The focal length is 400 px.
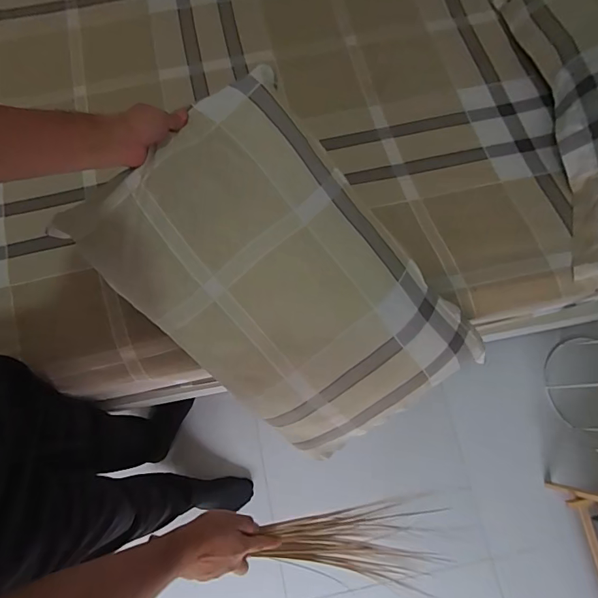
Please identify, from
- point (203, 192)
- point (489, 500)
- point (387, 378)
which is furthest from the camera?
point (489, 500)

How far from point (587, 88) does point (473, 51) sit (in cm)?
27.4

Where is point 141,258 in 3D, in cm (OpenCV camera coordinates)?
(-23.2, -5.9, 59.6)

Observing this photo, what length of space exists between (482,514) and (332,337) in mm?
895

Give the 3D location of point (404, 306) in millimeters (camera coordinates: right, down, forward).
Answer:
(174, 12, 666)

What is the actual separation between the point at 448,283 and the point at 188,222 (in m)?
0.483

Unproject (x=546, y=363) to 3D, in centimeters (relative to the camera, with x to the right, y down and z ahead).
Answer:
(77.8, 20.2, 127.1)

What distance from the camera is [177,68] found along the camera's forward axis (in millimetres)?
899

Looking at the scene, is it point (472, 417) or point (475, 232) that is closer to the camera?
point (475, 232)

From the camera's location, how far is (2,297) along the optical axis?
760 mm

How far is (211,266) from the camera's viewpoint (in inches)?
23.55

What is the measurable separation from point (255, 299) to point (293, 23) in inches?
28.50

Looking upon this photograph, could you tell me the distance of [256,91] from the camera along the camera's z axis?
0.609m

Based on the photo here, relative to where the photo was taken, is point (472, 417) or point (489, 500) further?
point (472, 417)

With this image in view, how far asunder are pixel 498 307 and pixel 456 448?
718mm

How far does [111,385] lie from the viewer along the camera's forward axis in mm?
760

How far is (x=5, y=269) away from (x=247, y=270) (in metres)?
0.513

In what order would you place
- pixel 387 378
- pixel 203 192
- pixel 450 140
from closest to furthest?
pixel 203 192 < pixel 387 378 < pixel 450 140

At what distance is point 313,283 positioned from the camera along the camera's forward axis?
0.627m

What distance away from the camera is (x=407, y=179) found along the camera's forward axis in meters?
0.822

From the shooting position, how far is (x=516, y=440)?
1278mm

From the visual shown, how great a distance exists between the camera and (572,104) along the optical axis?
75.4 cm

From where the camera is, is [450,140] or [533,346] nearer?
[450,140]
